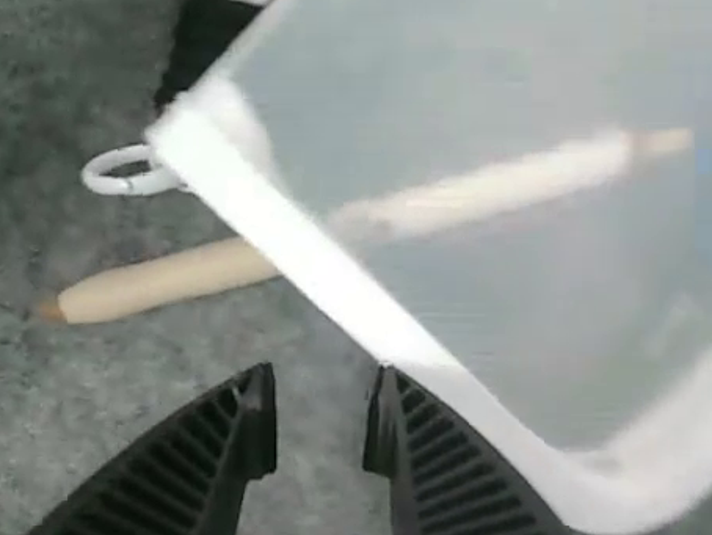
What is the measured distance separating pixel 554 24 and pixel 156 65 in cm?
8.5

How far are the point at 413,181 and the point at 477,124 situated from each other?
0.060 feet

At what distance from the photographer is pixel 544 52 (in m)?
0.153

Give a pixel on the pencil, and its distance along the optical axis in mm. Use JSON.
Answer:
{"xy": [170, 276], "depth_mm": 155}

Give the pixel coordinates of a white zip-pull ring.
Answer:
(121, 174)

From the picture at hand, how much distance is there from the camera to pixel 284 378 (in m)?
0.163

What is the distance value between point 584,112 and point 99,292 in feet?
0.371

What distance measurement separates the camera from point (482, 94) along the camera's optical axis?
0.506 ft

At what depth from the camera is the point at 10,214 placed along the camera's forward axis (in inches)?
6.12

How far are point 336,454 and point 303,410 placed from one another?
0.044ft

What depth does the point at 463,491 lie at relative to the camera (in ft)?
0.326

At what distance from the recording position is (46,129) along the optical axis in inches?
6.01

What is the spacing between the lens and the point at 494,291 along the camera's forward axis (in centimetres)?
16.1

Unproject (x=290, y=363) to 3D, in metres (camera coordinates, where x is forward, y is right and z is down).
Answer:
(0.163, -0.015, 0.022)

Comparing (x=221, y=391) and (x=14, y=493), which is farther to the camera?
(x=14, y=493)

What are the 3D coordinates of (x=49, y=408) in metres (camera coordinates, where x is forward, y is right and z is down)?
(0.163, -0.072, 0.033)

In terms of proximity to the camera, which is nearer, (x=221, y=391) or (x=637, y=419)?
(x=221, y=391)

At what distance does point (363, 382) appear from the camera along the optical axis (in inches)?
6.46

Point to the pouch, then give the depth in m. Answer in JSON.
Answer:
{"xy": [524, 165], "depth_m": 0.157}
